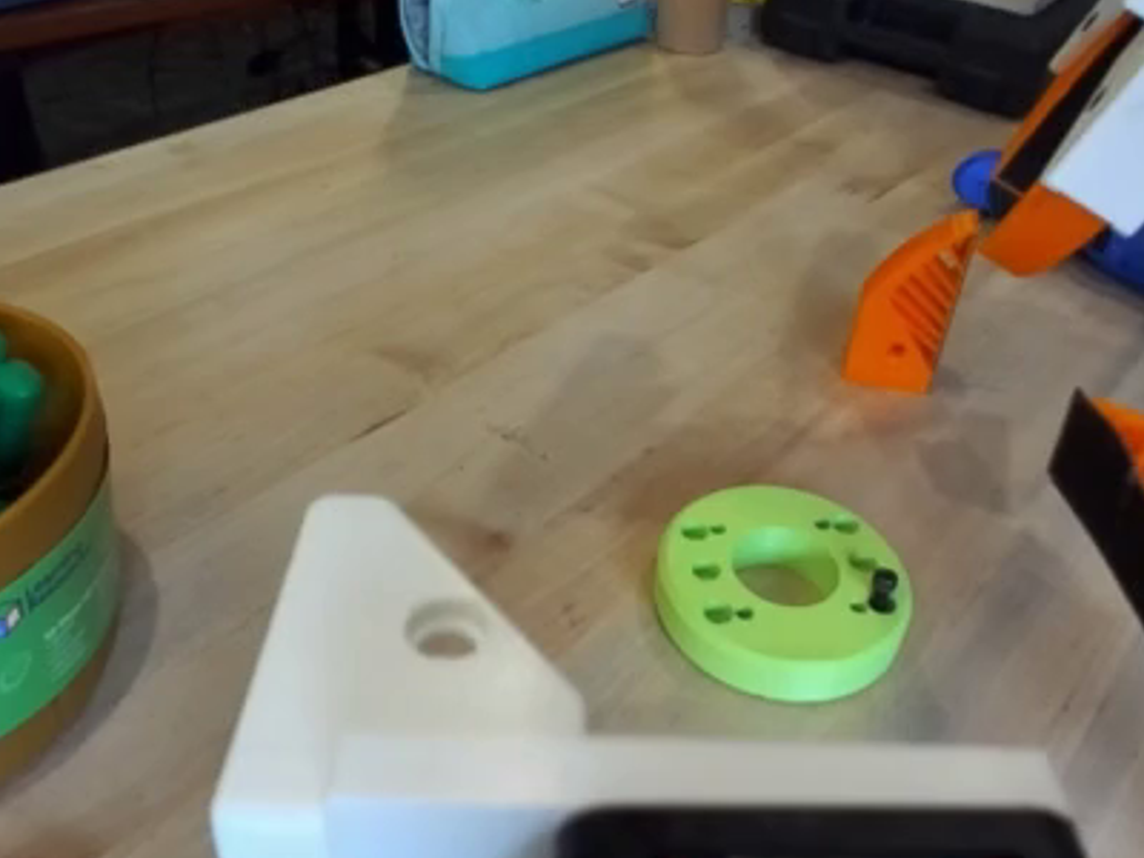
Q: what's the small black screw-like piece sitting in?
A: a hole in the lime green ring
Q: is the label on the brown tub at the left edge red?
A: No, the label on the brown tub is green.
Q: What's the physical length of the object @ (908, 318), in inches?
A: Approximately 3.2 in.
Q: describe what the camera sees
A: A wooden tabletop with a round part with holes, an upright orange piece, a tub on the left, a white bracket-like part in the foreground, and a bag and dark case at the back.
